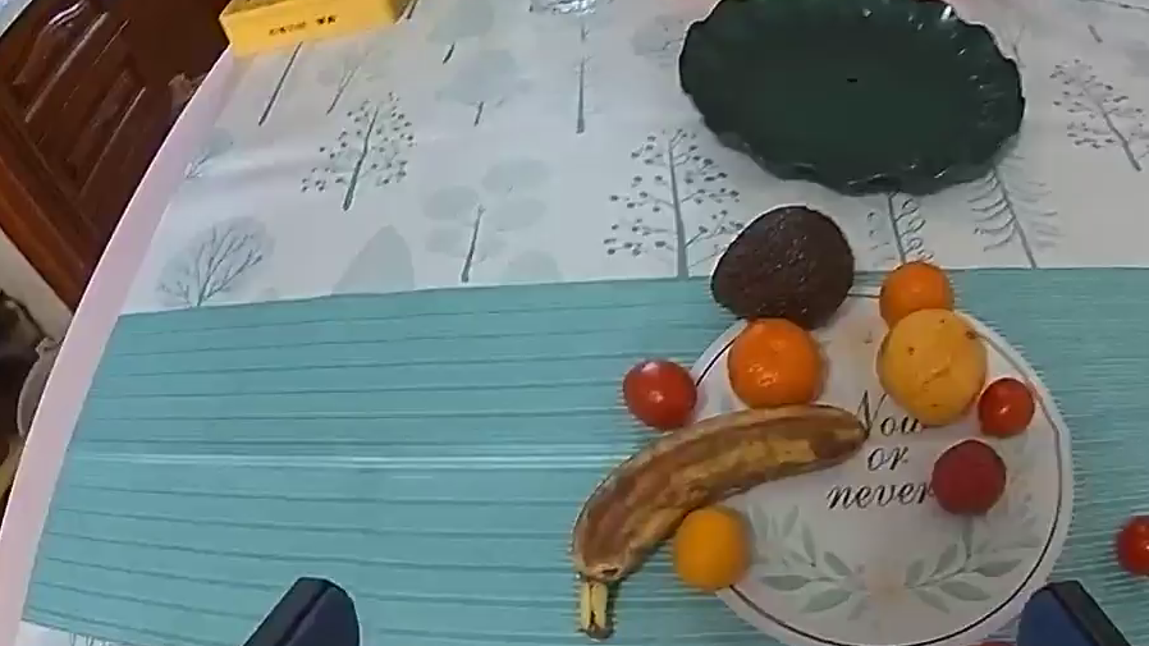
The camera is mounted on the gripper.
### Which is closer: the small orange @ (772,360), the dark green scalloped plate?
The small orange.

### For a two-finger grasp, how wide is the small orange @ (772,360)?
45 mm.

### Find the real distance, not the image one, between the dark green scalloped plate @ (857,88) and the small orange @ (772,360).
258 mm.

